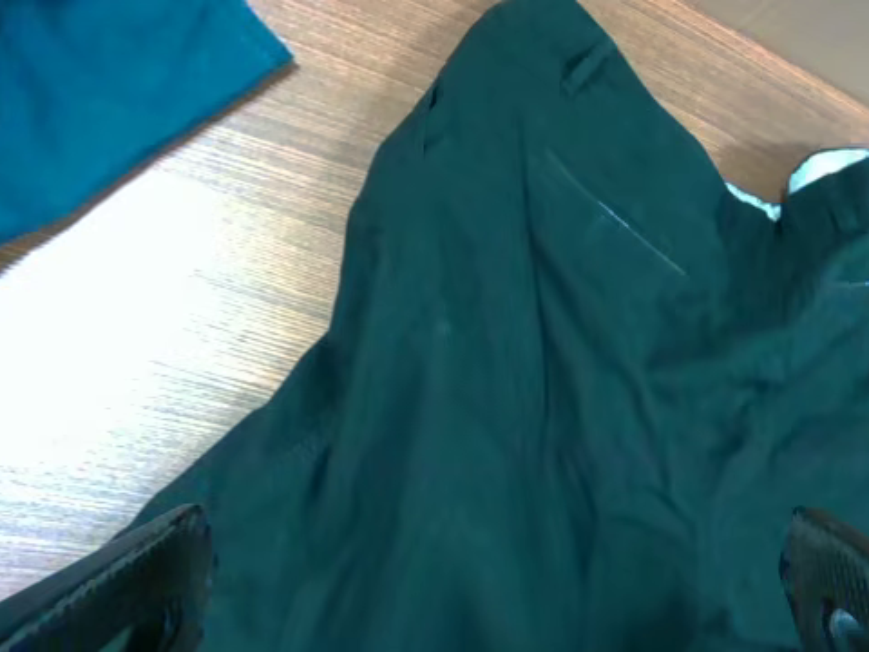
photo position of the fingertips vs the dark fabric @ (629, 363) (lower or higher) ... lower
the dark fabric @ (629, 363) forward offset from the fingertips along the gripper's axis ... 25.9 centimeters
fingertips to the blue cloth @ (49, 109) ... left: 22.7 centimeters, up: 4.2 centimeters, forward: 23.8 centimeters
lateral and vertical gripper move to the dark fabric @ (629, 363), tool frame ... right: 8.1 centimeters, down: 11.5 centimeters
